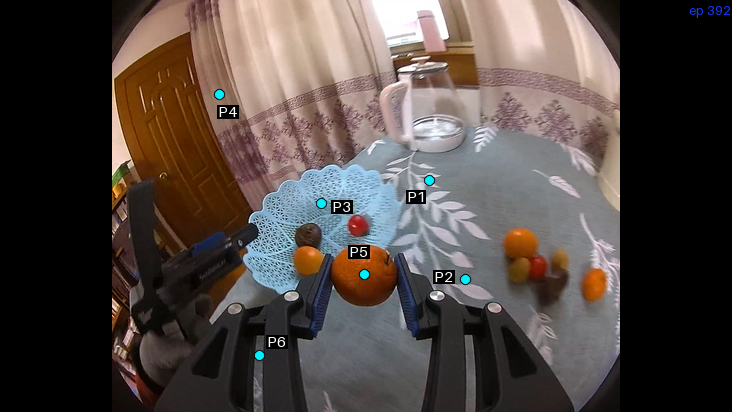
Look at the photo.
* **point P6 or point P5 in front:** Point P5
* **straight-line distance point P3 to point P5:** 23 centimetres
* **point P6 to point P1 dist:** 36 centimetres
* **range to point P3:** 31 centimetres
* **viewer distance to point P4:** 89 centimetres
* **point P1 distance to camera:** 32 centimetres
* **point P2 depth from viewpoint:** 18 centimetres
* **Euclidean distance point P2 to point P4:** 158 centimetres
